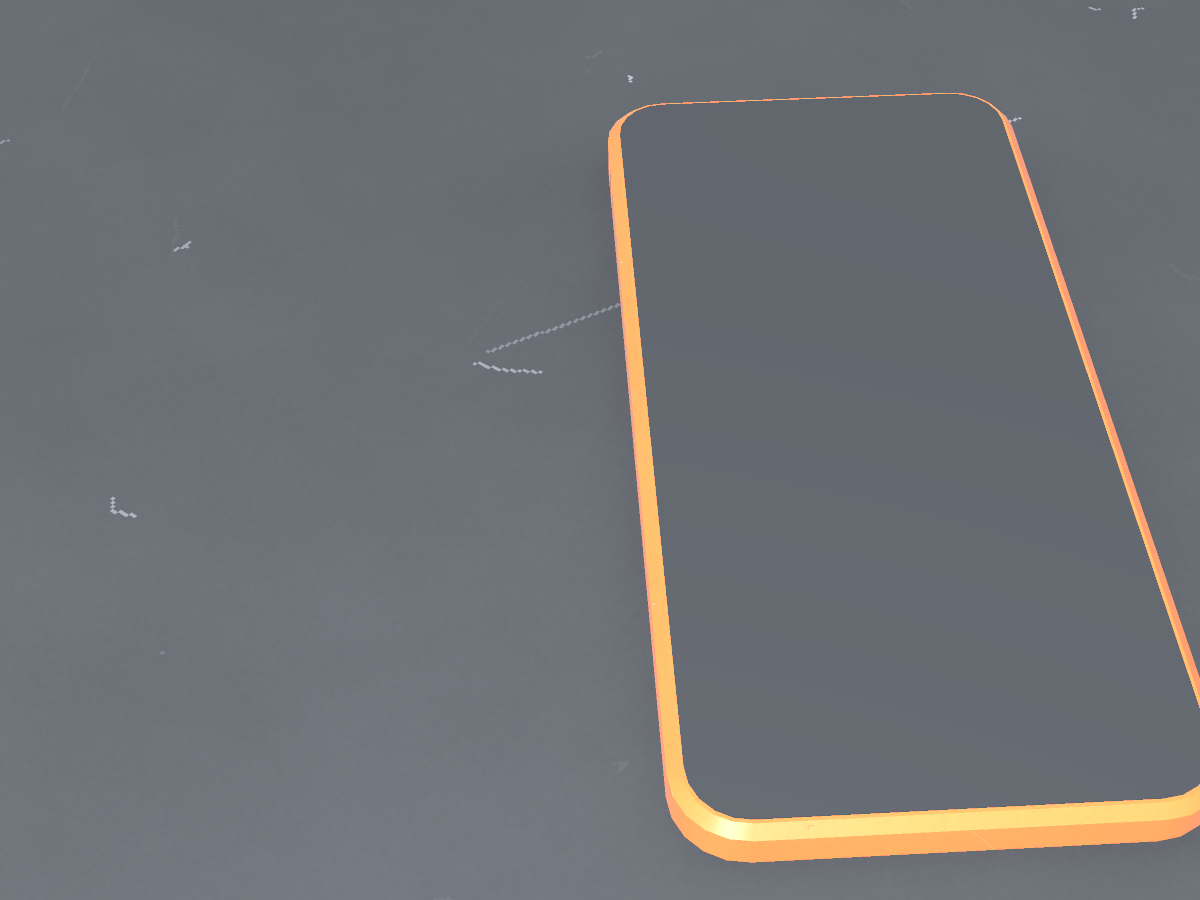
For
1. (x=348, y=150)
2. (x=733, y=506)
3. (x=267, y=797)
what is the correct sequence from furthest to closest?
(x=348, y=150)
(x=733, y=506)
(x=267, y=797)

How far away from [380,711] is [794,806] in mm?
55

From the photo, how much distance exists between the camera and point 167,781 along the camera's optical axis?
0.723 ft

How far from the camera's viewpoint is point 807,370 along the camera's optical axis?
256mm

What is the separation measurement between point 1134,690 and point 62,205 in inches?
7.36

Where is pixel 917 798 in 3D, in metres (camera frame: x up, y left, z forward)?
(-0.041, -0.038, 0.209)

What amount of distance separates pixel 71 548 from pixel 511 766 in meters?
0.072

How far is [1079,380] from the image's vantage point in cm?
25.5

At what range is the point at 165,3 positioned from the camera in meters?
0.333

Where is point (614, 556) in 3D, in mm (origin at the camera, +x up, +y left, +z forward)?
(-15, -2, 244)

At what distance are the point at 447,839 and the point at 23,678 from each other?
6.2cm

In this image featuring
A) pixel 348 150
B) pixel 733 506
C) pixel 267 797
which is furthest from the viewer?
pixel 348 150

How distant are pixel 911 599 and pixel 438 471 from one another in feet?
0.232

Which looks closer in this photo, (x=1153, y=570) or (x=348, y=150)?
(x=1153, y=570)

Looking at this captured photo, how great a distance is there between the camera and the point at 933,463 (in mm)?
244

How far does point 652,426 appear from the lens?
0.817 ft

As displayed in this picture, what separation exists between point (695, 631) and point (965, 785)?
3.9 centimetres

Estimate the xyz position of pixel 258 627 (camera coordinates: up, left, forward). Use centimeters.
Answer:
(-2.4, 4.6, 23.6)

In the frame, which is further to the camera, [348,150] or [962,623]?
[348,150]

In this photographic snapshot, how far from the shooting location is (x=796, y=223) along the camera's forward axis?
0.911 ft

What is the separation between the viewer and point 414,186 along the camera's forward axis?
297mm

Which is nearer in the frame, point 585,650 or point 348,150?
point 585,650

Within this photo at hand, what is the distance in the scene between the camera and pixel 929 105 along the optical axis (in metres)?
0.298
